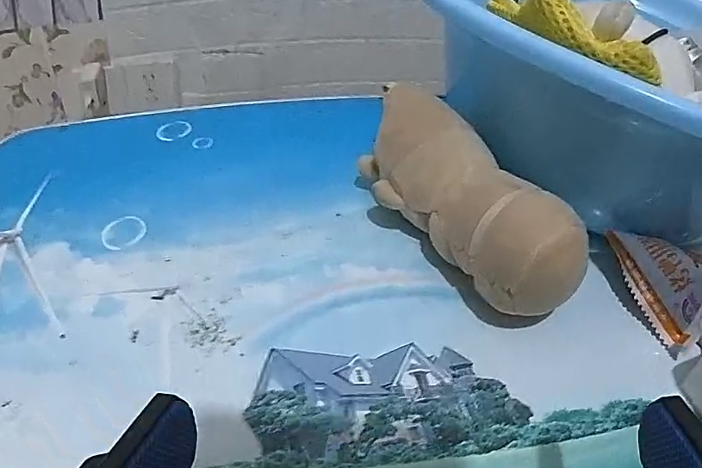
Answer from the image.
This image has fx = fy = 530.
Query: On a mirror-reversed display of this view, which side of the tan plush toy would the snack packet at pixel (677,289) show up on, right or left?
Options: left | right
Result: left
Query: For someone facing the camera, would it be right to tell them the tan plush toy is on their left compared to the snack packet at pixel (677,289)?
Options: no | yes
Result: no
